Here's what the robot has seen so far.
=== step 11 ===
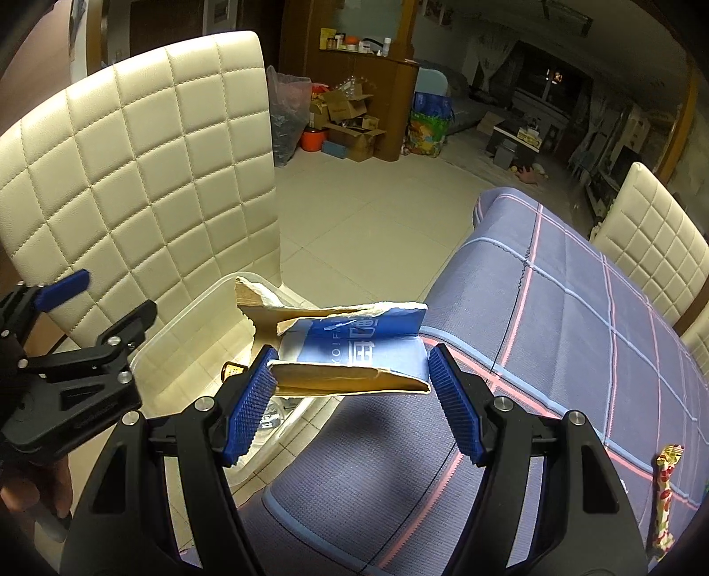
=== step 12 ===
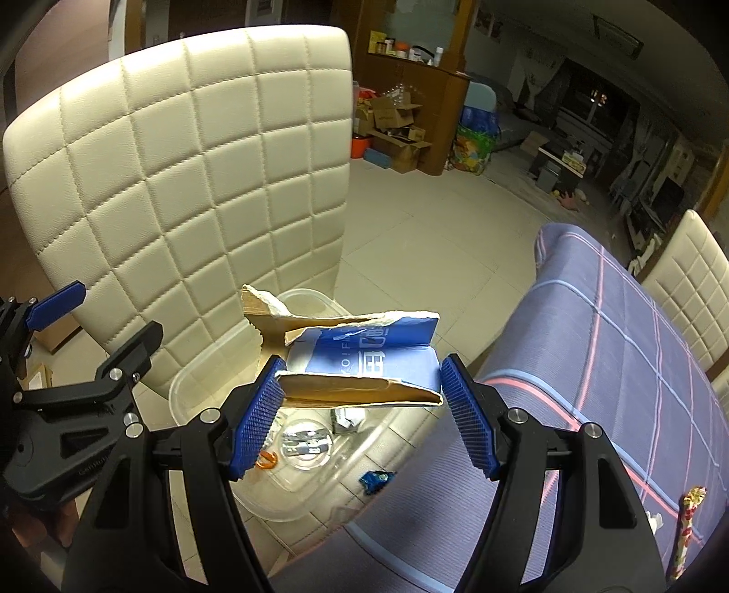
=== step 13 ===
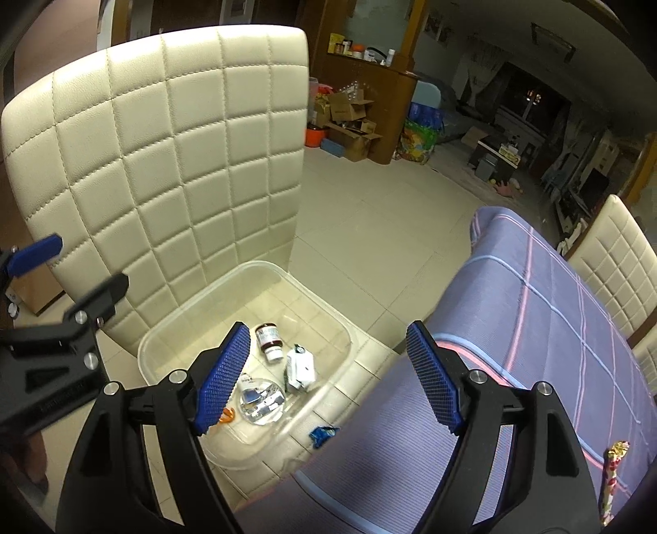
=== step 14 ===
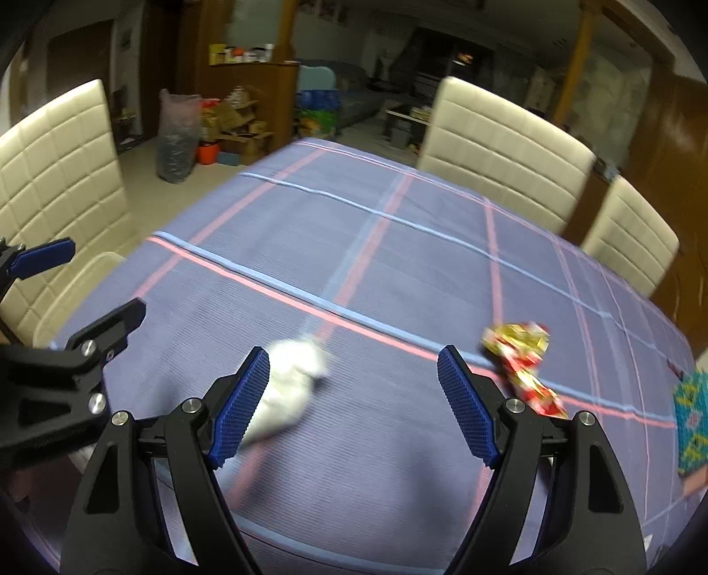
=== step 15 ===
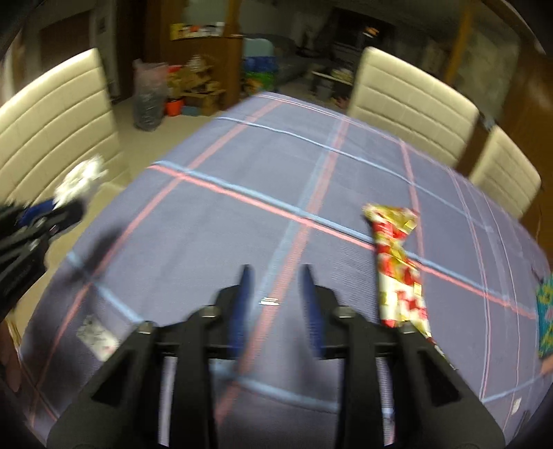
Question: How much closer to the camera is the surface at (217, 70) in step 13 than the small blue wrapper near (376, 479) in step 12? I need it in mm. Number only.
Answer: 160

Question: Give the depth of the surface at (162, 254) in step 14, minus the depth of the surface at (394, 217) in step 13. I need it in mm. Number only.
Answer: -1388

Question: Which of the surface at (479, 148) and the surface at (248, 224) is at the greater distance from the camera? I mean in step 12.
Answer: surface at (479, 148)

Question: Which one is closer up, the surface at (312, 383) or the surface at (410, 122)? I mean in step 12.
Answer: surface at (312, 383)

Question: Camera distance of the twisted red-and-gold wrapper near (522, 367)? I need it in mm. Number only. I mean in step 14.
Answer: 178

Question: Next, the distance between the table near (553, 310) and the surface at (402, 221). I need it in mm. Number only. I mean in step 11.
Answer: 1390

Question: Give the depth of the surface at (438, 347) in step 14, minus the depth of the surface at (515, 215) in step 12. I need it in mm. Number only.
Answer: -1707

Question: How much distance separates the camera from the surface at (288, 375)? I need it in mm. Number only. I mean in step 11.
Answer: 105

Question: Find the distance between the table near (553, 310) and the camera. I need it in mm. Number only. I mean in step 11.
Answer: 235

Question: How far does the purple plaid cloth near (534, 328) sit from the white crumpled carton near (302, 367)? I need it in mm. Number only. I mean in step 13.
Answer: 321

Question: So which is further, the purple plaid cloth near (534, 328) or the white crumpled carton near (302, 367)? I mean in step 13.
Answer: white crumpled carton

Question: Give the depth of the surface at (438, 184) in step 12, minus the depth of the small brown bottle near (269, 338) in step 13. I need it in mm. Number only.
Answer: 1536

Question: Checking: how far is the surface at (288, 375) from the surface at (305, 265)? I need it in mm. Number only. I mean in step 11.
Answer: 1181

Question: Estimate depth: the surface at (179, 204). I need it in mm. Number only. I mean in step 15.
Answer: 213

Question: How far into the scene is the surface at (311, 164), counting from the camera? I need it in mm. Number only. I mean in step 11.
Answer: 1897

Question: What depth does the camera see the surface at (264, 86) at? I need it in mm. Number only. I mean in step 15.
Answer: 2176

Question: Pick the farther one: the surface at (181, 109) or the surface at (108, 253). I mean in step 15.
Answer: surface at (181, 109)

